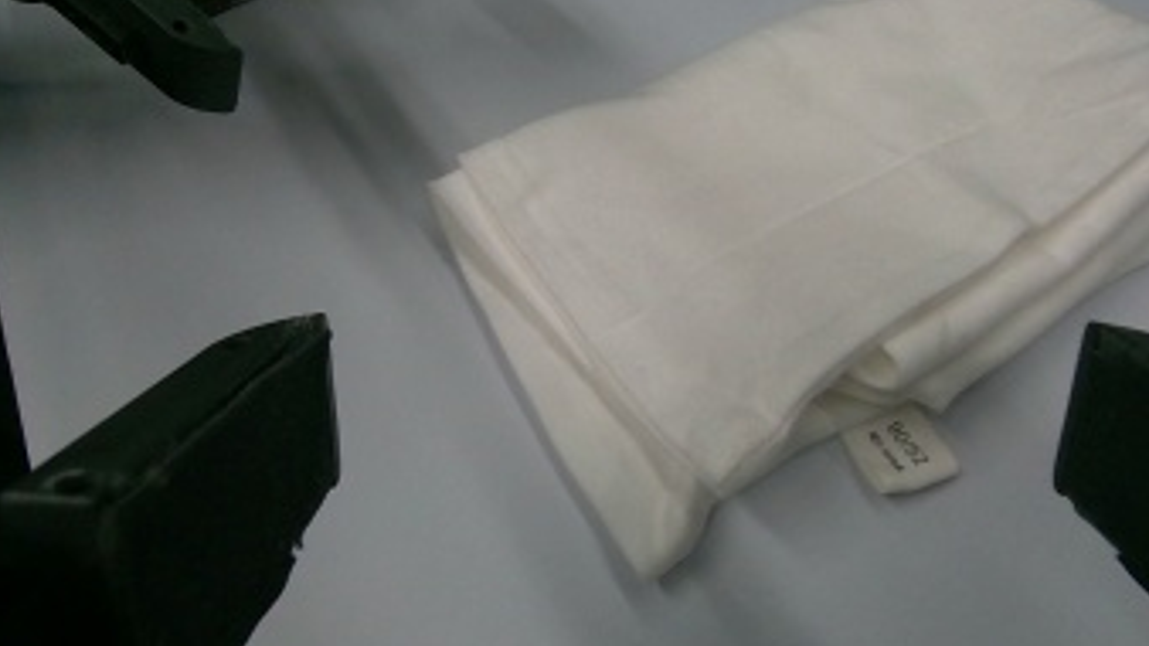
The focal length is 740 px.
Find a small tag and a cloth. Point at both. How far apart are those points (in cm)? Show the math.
Small tag: pixel (905, 460), depth ~ 17.9 cm
Cloth: pixel (769, 243), depth ~ 19.5 cm
Difference across the image ~ 6.1 cm
Depth difference = 19.5 - 17.9 = 1.6 cm
Straight-line distance = sqrt(difference across the image**2 + depth difference**2) = sqrt(6.1**2 + 1.6**2) = 6.3 cm
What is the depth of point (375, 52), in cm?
30.8
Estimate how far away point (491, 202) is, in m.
0.224
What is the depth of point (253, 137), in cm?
28.7
